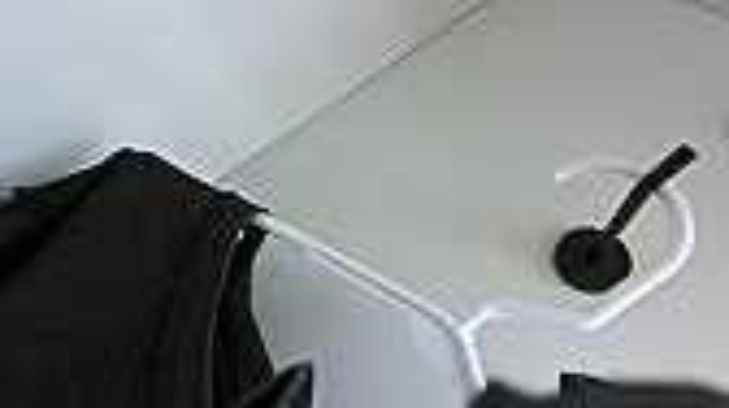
Give the pixel coordinates of a hook. If something is missing from the image, reply None. (x=609, y=245)
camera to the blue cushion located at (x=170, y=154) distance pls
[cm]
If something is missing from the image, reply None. None
